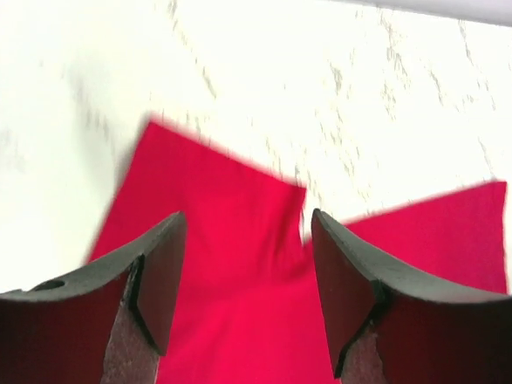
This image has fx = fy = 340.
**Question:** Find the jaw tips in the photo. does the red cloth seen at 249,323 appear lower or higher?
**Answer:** In the photo, the red cloth seen at 249,323 appears lower than the jaw tips.

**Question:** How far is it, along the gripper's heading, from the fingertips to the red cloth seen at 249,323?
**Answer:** Estimated 0.4 inches.

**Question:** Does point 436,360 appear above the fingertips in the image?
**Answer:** No.

